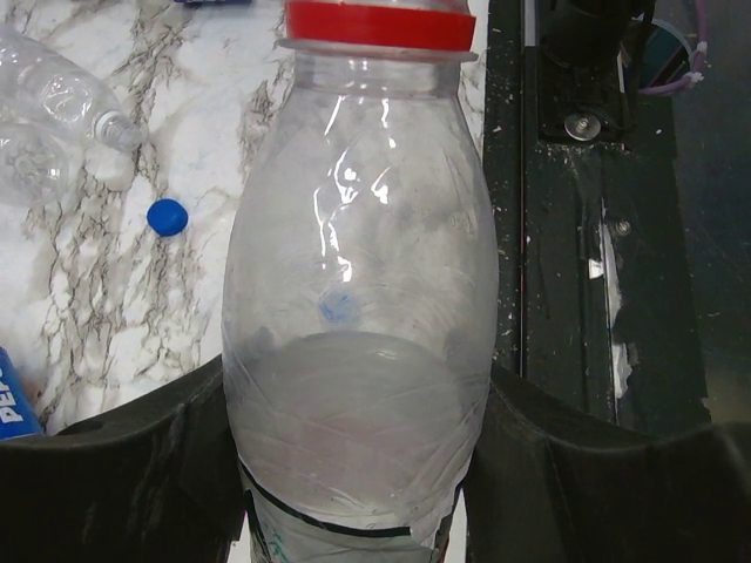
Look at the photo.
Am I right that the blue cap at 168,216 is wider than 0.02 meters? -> Yes
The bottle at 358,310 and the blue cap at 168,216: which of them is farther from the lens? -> The blue cap
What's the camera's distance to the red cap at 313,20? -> Approximately 0.069 meters
